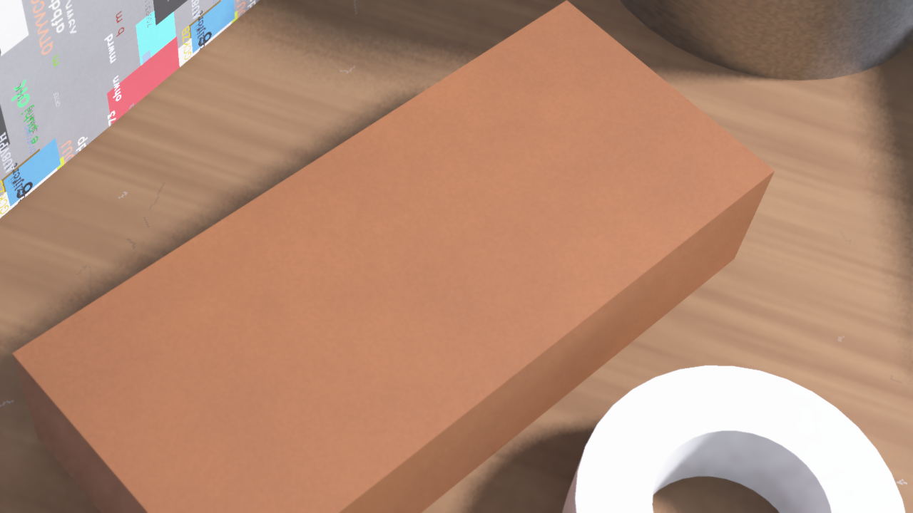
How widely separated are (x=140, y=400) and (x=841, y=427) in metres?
0.124

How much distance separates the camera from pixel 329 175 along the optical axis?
268mm

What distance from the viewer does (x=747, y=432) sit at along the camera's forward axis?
25.9cm

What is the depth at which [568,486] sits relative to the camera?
0.888ft

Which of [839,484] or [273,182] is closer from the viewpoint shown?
[839,484]

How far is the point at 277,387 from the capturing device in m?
0.242

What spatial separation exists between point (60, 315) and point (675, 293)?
0.397 feet

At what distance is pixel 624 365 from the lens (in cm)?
28.7

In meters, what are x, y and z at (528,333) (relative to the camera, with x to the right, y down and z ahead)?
(0.013, 0.013, 0.253)

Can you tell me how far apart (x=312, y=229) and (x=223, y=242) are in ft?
0.052

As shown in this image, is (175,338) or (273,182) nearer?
(175,338)

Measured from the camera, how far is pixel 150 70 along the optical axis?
30.8 centimetres

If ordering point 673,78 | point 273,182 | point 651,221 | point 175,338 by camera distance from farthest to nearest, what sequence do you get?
point 673,78 > point 273,182 > point 651,221 > point 175,338

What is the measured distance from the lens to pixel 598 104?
0.284m

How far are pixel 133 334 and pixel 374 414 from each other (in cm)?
4.3

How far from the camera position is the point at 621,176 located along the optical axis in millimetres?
275

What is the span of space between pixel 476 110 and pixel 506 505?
76mm

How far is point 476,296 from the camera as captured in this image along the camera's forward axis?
0.840ft

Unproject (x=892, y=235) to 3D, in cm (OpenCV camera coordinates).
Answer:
(9.4, -0.5, 31.2)

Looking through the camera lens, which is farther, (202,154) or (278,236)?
(202,154)

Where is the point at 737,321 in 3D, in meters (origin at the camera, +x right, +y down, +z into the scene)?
(0.057, 0.013, 0.295)

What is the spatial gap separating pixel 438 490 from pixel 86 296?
0.264 ft

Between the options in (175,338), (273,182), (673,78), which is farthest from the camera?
(673,78)
